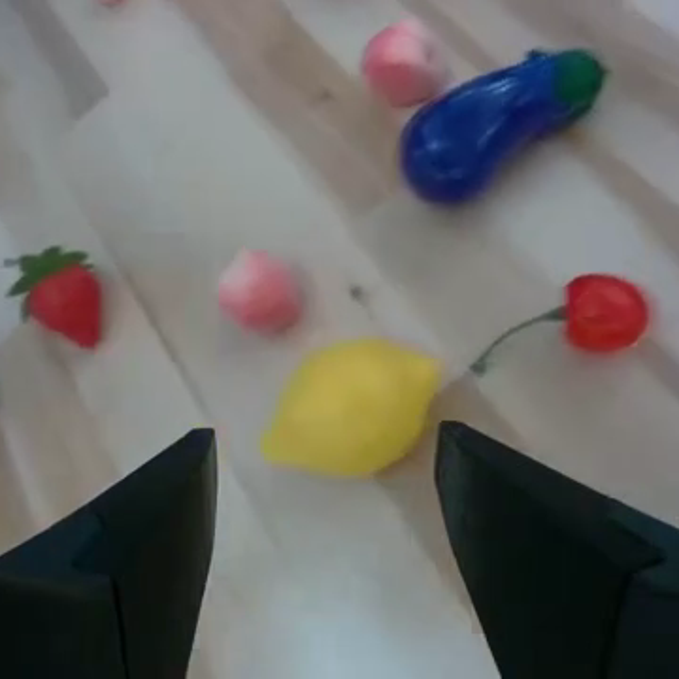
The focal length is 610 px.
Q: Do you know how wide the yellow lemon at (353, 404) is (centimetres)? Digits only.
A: 4.5
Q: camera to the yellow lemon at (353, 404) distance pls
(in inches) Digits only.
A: 7.3
